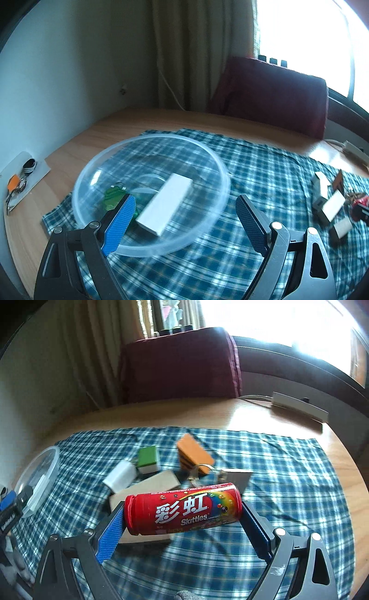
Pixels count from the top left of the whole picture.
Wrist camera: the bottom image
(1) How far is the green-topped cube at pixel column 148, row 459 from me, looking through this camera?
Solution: approx. 19.9 cm
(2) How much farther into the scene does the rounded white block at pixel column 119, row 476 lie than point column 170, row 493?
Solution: approx. 6.7 cm
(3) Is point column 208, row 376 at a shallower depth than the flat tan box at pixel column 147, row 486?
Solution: nope
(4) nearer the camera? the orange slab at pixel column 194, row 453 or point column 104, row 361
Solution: the orange slab at pixel column 194, row 453
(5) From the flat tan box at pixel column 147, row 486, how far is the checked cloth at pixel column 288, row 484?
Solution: approx. 18.8 cm
